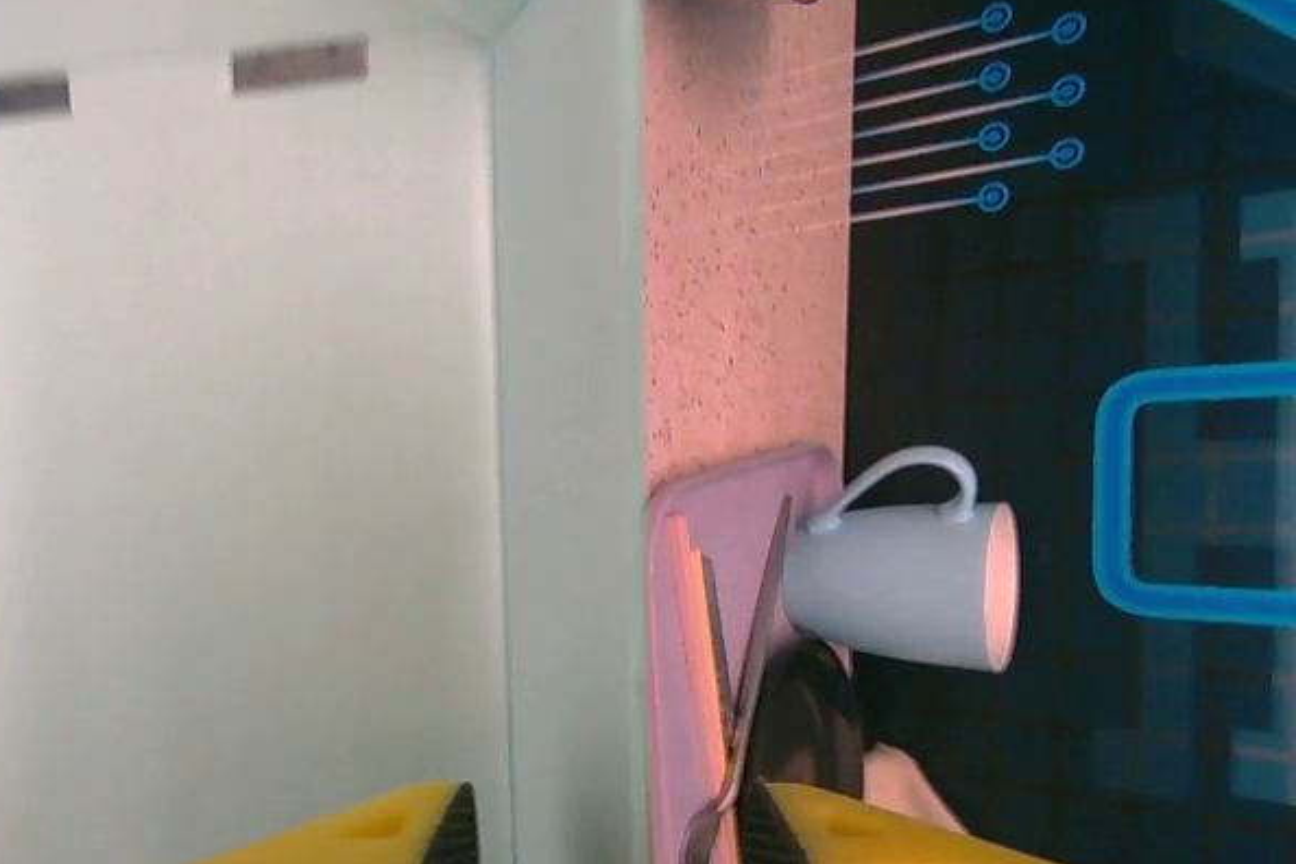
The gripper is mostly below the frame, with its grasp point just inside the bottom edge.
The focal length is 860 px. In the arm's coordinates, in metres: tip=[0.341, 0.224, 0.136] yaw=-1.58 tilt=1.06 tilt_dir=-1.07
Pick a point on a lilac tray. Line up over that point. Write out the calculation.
Lilac tray: pixel (732, 500)
Where the gripper would land: (70, 691)
Offset right in the image ≈ 0.289 m
Offset up in the image ≈ 0.032 m
Image right, in the arm's axes = (cos(yaw), sin(yaw)) = (cos(-1.58), sin(-1.58)) = (-0.009, -1.000)
Image up, in the arm's axes = (-sin(yaw), cos(yaw)) = (1.000, -0.009)
Move = offset right × image right + offset up × image up = 0.289 × (-0.009, -1.000) + 0.032 × (1.000, -0.009) = (0.029, -0.289) m
Target = tip + move = (0.341, 0.224) + (0.029, -0.289) = (0.370, -0.065) m
Distance to move = √(0.029² + (-0.289)²) = 0.290 m
Lined up before the move (within 0.02 m)? 0.290 ≥ 0.02, so no
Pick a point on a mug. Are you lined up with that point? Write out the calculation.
Mug: pixel (915, 585)
Where the gripper would land: (70, 691)
Offset right in the image ≈ 0.343 m
Offset up in the image ≈ -0.010 m, after correcting for the viewing angle (in raw pixels, the point is above the landing spot)
Image right, in the arm's axes = (cos(yaw), sin(yaw)) = (cos(-1.58), sin(-1.58)) = (-0.009, -1.000)
Image up, in the arm's axes = (-sin(yaw), cos(yaw)) = (1.000, -0.009)
Move = offset right × image right + offset up × image up = 0.343 × (-0.009, -1.000) + (-0.010) × (1.000, -0.009) = (-0.013, -0.343) m
Target = tip + move = (0.341, 0.224) + (-0.013, -0.343) = (0.328, -0.119) m
Distance to move = √((-0.013)² + (-0.343)²) = 0.343 m
Lined up (within 0.02 m)? 0.343 ≥ 0.02, so no
